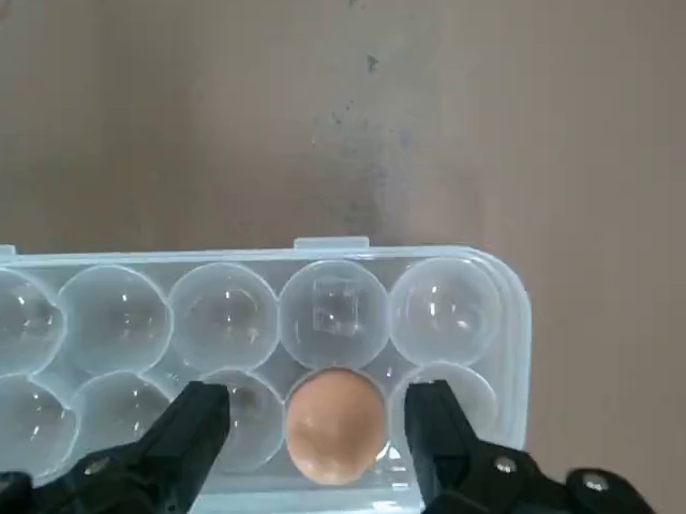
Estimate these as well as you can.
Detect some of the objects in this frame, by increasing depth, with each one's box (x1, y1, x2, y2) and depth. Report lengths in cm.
brown egg: [286, 368, 386, 485]; 16.3 cm
clear plastic egg carton: [0, 238, 531, 513]; 18.5 cm

